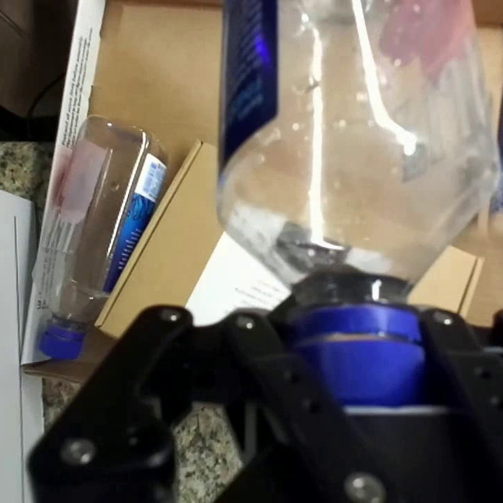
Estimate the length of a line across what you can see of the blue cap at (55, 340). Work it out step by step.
Physical size ≈ 3.0 cm
Opposite edges: (40, 337), (81, 347)
Size in pixels = √((81 - 40)² + (347 - 337)²) = 42 px
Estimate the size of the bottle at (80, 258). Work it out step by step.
Physical size ≈ 18.0 cm
Opposite edges: (43, 352), (134, 127)
Size in pixels = √((134 - 43)² + (352 - 127)²) = 243 px
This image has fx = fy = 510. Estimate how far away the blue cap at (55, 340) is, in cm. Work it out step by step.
Distance = focal length × physical size / size in pixels = 510 × 3.0 / 42 = 36.4 cm
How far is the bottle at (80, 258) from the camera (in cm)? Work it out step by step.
Distance = focal length × physical size / size in pixels = 510 × 18.0 / 243 = 37.8 cm
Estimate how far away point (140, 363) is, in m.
0.107
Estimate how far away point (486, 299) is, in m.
0.395
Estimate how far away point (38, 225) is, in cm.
43.7
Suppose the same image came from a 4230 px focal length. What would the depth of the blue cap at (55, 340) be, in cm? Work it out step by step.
Distance = focal length × physical size / size in pixels = 4230 × 3.0 / 42 = 302.1 cm
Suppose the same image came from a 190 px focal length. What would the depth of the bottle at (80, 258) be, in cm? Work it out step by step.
Distance = focal length × physical size / size in pixels = 190 × 18.0 / 243 = 14.1 cm
